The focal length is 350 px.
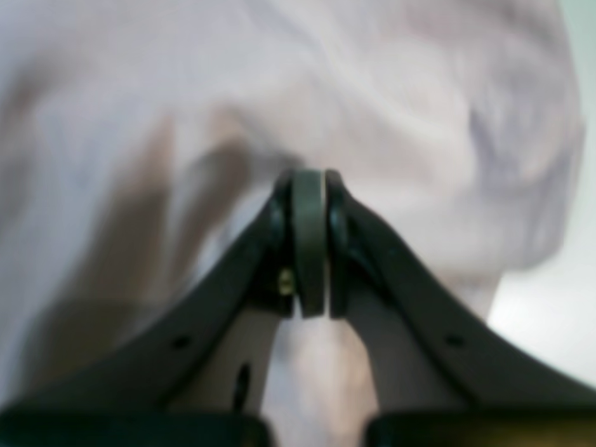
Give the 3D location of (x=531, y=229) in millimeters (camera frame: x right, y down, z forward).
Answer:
(93, 2, 132)

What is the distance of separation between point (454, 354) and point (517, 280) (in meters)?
0.098

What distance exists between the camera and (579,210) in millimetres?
129

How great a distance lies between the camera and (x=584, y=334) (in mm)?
127

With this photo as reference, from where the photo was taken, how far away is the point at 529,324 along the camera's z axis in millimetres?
129

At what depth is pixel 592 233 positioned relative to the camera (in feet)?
0.419

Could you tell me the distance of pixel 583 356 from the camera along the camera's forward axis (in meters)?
0.127

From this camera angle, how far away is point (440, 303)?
64 mm

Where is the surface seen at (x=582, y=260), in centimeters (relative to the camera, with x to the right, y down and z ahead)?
(11.1, 1.4, 12.8)

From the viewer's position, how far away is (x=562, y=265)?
0.423 ft

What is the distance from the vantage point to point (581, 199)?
12.9 centimetres

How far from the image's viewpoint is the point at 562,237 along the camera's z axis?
13.0 cm

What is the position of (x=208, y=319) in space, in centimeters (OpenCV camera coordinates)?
(-1.6, 1.8, 6.6)
